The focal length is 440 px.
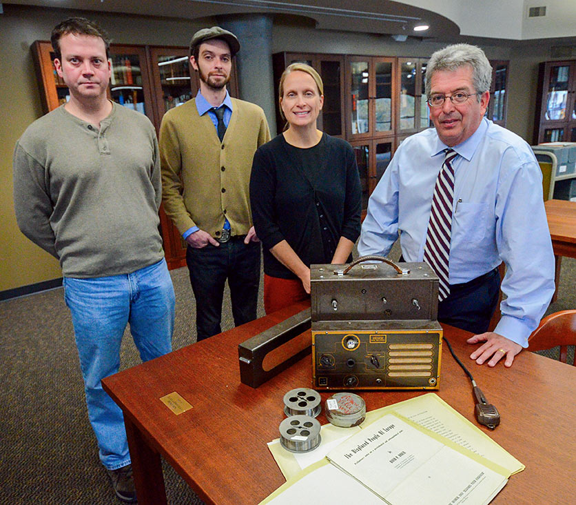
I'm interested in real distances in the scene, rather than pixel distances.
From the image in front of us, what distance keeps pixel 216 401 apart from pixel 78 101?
3.66 feet

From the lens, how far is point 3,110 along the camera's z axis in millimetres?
3646

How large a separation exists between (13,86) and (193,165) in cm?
263

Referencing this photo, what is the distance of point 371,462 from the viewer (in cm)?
83

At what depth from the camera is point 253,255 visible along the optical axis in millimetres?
2143

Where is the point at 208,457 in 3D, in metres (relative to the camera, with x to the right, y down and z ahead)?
(-0.16, 0.41, 0.88)

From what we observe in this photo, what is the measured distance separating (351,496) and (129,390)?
2.06 ft

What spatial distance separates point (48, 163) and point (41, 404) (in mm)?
1483

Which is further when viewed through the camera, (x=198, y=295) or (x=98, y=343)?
(x=198, y=295)

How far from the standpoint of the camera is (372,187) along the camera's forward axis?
5773mm

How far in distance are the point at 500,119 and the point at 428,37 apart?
201 cm

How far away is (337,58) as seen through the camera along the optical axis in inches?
199

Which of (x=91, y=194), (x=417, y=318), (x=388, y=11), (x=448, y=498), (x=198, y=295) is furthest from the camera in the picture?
(x=388, y=11)

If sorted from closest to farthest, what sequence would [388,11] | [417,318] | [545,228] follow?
[417,318]
[545,228]
[388,11]

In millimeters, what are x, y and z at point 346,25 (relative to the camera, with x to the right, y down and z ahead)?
(671, -2587, 5066)

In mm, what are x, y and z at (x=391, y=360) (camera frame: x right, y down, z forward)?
(235, 247, 1017)

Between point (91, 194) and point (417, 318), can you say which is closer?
point (417, 318)

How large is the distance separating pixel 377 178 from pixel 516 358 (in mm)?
4869

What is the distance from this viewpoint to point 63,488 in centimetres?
177

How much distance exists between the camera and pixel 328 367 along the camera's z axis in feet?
3.37

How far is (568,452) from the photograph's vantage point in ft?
2.77

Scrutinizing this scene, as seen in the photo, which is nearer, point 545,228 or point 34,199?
point 545,228

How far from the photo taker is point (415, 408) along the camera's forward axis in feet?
3.21
